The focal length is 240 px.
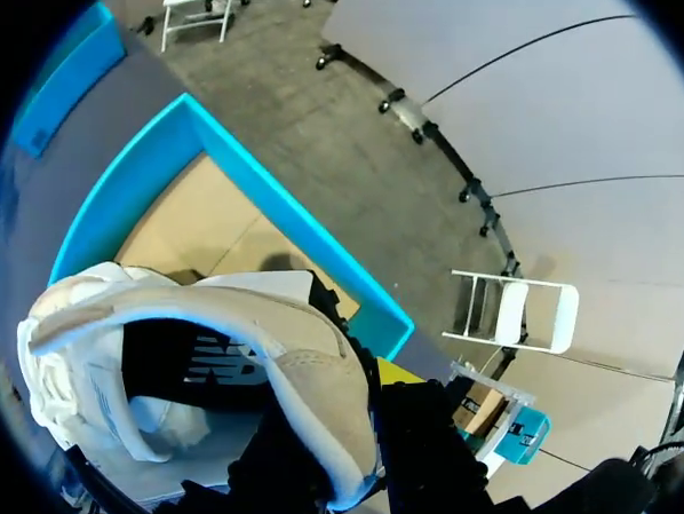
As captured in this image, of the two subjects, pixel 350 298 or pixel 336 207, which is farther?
pixel 336 207

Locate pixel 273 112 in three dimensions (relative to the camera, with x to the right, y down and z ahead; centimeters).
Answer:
(-36.8, -75.7, 106.9)

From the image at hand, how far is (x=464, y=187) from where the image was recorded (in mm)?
1542

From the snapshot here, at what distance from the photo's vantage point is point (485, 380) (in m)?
1.063

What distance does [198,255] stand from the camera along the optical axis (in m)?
0.300

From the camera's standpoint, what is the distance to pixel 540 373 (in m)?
1.330

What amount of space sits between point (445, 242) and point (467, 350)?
34.69 inches

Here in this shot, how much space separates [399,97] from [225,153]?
4.755 feet

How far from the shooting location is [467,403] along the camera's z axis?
1024mm

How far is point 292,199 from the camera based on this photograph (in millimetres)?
215

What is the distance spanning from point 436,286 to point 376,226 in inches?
22.15

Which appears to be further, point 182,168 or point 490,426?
point 490,426

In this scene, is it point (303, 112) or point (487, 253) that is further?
point (487, 253)

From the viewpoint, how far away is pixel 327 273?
35.3 centimetres

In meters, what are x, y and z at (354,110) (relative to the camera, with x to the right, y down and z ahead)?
(0.055, -0.862, 1.229)

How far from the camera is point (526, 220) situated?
136.6cm

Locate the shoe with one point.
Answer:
[196,355]

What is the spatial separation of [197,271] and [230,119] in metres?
1.067
